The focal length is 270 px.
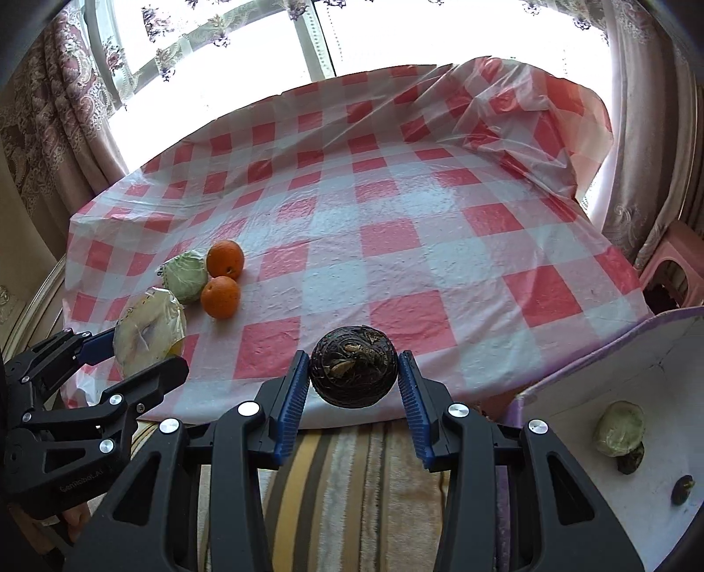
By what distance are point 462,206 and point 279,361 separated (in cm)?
24.8

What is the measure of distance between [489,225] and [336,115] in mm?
439

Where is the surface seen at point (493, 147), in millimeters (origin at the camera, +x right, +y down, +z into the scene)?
(216, -224, 336)

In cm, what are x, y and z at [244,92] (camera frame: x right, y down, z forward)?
(-29.7, -54.0, 54.4)

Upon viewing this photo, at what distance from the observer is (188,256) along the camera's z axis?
26.7 cm

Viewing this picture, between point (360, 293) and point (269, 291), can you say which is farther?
point (269, 291)

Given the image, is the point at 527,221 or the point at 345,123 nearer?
the point at 527,221

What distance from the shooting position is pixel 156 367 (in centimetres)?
10.7

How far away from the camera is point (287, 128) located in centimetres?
52.0

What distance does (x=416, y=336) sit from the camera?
18.4cm

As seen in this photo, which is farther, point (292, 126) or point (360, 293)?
point (292, 126)

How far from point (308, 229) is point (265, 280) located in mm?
89

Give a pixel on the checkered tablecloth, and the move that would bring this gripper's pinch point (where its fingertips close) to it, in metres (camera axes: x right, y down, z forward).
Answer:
(395, 229), offset (0.042, -0.101, 0.145)

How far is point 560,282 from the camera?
179mm

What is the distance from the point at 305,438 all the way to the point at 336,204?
0.926 feet

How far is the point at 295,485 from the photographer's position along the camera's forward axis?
0.12 m

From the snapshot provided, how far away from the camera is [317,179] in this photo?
0.43m

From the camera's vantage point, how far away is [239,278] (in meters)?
0.28

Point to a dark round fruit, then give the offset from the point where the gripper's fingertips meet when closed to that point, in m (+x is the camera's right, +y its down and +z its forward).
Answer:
(354, 372), offset (-0.001, -0.003, -0.021)
